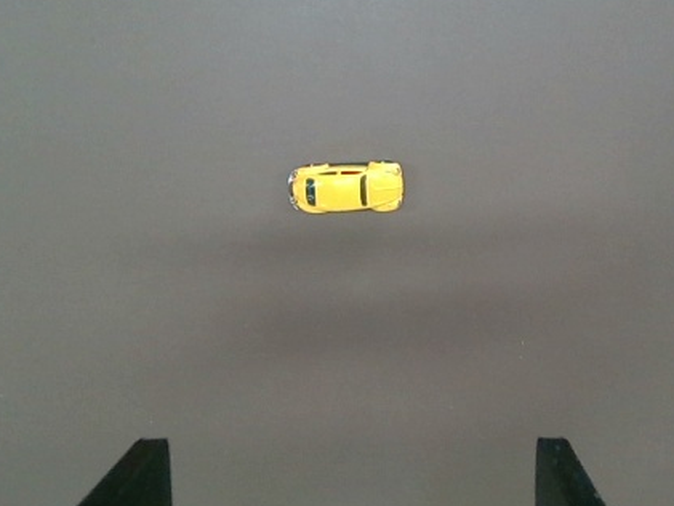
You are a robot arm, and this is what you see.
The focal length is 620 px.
**Give a pixel on the car, and its distance along the optical axis in inches.**
(345, 188), 23.0 inches

**Range to the point at (564, 265)? [inches]**
24.5 inches

**Say the depth of the point at (545, 23). [inches]**
21.9 inches

